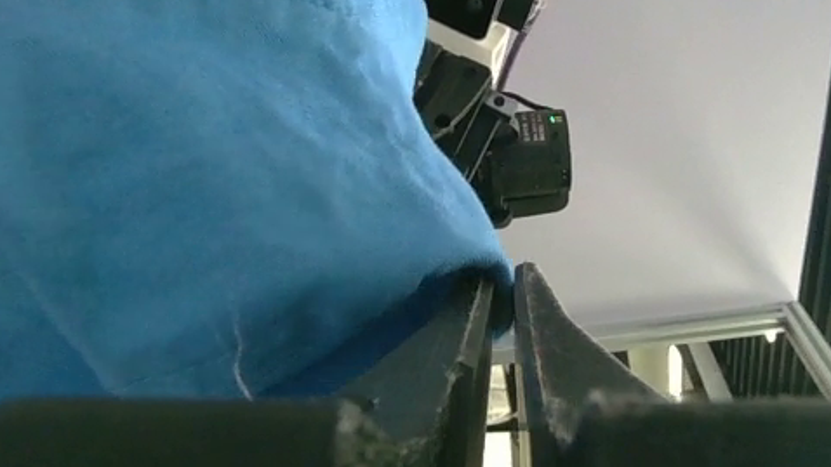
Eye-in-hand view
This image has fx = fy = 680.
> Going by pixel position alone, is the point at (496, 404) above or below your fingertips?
Below
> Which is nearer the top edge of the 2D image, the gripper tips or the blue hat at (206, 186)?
The blue hat at (206, 186)
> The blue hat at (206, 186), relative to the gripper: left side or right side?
Left
